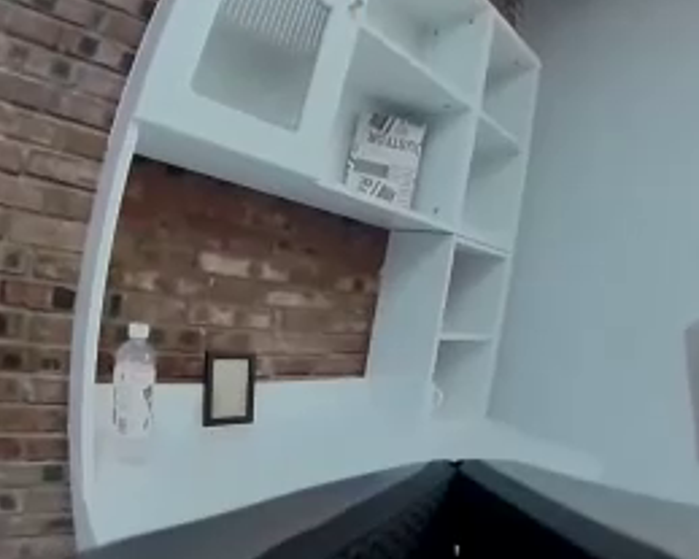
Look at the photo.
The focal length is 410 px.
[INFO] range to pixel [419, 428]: 95.9 cm
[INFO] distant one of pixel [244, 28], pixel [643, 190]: pixel [643, 190]
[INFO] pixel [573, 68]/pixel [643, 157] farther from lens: pixel [573, 68]
